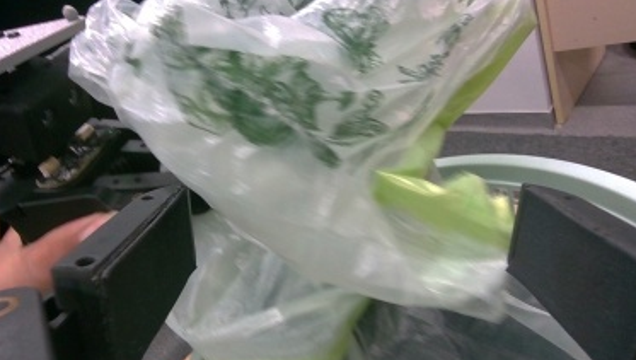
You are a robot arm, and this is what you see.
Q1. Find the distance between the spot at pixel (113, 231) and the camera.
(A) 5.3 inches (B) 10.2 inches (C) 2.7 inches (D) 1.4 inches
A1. (C) 2.7 inches

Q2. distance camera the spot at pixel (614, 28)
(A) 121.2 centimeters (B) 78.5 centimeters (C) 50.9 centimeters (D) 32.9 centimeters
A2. (A) 121.2 centimeters

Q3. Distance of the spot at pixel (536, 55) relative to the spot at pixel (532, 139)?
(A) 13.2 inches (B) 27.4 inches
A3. (A) 13.2 inches

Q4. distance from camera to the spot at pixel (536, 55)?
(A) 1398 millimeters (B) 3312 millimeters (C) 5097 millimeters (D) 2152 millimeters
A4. (A) 1398 millimeters

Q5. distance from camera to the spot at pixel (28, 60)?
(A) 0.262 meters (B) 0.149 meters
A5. (B) 0.149 meters

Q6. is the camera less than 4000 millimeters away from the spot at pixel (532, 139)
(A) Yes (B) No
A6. (A) Yes

